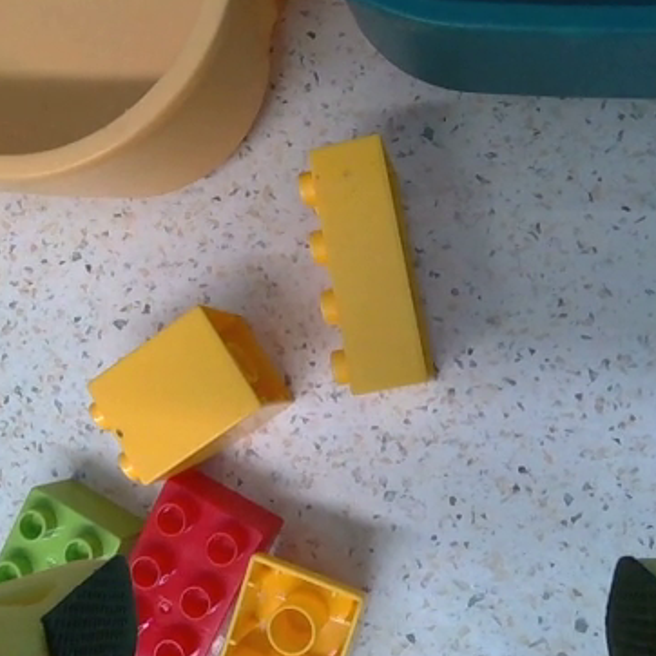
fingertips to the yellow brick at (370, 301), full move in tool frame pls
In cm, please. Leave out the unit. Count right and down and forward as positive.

+0, +0, +9

